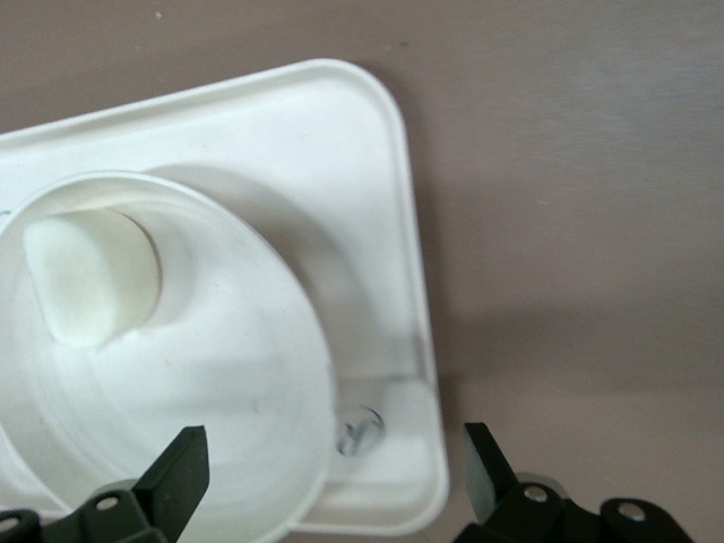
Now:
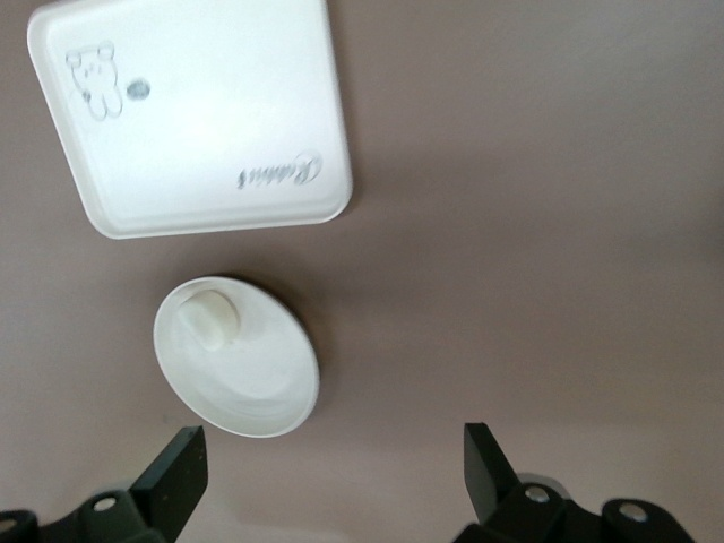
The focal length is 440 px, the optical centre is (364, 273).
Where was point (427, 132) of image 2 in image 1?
[580, 404]
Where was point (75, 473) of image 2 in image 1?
out of view
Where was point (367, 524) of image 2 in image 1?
out of view
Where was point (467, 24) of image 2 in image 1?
[672, 236]
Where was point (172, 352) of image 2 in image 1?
out of view
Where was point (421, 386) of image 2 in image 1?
out of view
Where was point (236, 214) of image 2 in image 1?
[226, 498]
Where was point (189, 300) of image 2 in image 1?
out of view
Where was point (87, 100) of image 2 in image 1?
out of view
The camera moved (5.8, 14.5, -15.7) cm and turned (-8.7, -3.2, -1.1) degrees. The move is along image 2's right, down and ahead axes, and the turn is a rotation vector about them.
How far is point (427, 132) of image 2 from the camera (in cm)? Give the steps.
In image 1: (580, 404)
Lens distortion: small
With the camera's turn undone = (580, 404) rotated by (8.7, 3.2, 1.1) degrees = (601, 341)
Disparity in y = 341 − 132 = 209 px
Pixels from centre = 341 − 273 = 68 px
Depth = (focal length × move down − pixels from centre × move ahead) ÷ disparity = (440 × 14.5 − 68 × (-15.7)) ÷ 209 = (6380 − (-1067.6)) ÷ 209 = 7447.6 ÷ 209 = 35.6 cm
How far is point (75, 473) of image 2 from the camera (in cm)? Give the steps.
In image 1: out of view, so can't triangulate
Depth ≈ 67.2 cm
